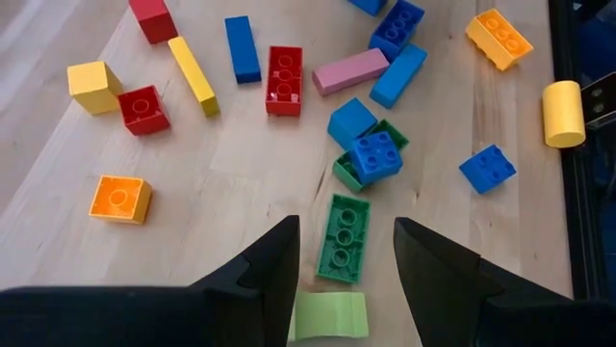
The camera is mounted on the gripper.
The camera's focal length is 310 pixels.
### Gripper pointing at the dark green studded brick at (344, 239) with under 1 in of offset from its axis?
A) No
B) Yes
A

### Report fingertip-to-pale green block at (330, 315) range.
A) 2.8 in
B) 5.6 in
B

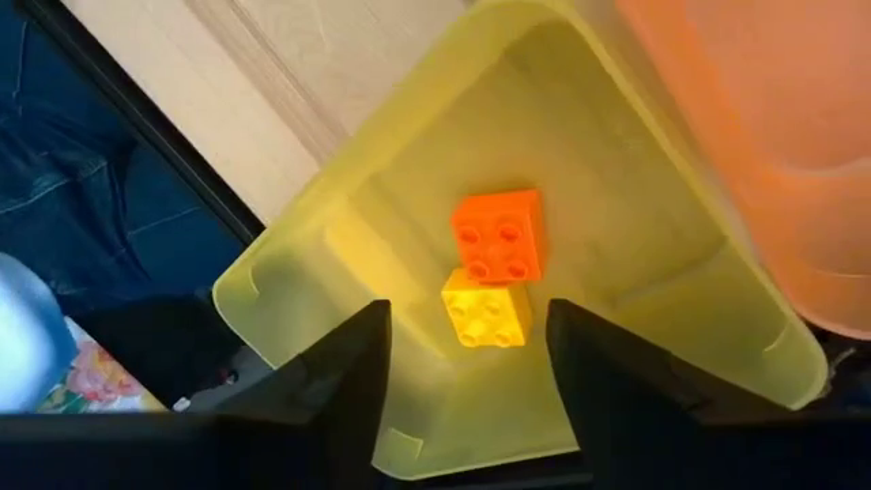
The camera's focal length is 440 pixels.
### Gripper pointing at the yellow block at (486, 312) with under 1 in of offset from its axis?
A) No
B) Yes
A

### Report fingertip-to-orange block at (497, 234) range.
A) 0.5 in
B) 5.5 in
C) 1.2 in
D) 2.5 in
D

